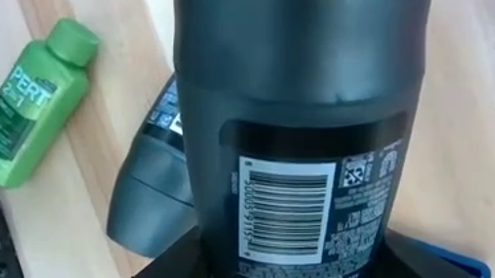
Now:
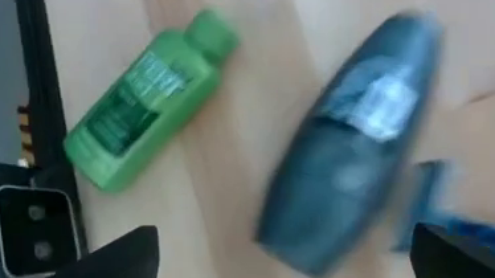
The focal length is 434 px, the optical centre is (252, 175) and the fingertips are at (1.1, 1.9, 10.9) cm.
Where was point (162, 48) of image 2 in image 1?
[27, 62]
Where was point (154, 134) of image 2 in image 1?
[36, 136]
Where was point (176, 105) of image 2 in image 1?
[48, 111]
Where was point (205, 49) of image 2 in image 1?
[63, 59]
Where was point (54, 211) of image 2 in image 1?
out of view
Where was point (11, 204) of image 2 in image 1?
out of view
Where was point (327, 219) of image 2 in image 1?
[155, 215]
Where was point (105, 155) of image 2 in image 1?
out of view
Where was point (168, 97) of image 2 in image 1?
[40, 106]
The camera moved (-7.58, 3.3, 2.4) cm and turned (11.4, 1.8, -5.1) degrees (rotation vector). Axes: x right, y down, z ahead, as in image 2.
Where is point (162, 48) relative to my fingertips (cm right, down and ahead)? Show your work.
Same point in image 1: (27, 62)
Lens distortion: small
Without the rotation = (27, 62) rotated by (-11.4, -1.8, 5.1) degrees = (25, 130)
Shift in x = 25 - 162 = -137 px
Pixels from centre = 25 - 252 = -227 px
Depth = (focal length · move right - pixels from centre · move ahead) / shift = (434 · (-7.58) - (-227) · 2.4) / (-137) = (-3289.72 - (-544.8)) / (-137) = -2744.92 / (-137) = 20.0 cm
Right of the camera = (x - centre x) · depth / focal length = (162 - 252) · 20.0 / 434 = -4.1 cm
Down from the camera = (y - centre y) · depth / focal length = (48 - 175) · 20.0 / 434 = -5.9 cm
From the fingertips = (right, down, depth) - fingertips = (-4.1, -5.9, 20.0) - (1.1, 1.9, 10.9) = (-5.2, -7.8, 9.1) cm
Between the fingers? no
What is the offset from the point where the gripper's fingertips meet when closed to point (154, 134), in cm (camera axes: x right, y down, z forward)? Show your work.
Same point in image 1: (36, 136)
Lens distortion: small
Without the rotation = (36, 136) rotated by (-11.4, -1.8, 5.1) degrees = (20, 203)
Shift in x = 20 - 154 = -134 px
Pixels from centre = 20 - 252 = -232 px
Depth = (focal length · move right - pixels from centre · move ahead) / shift = (434 · (-7.58) - (-232) · 2.4) / (-134) = (-3289.72 - (-556.8)) / (-134) = -2732.92 / (-134) = 20.4 cm
Right of the camera = (x - centre x) · depth / focal length = (154 - 252) · 20.4 / 434 = -4.6 cm
Down from the camera = (y - centre y) · depth / focal length = (134 - 175) · 20.4 / 434 = -1.9 cm
From the fingertips = (right, down, depth) - fingertips = (-4.6, -1.9, 20.4) - (1.1, 1.9, 10.9) = (-5.7, -3.8, 9.5) cm
Between the fingers? no
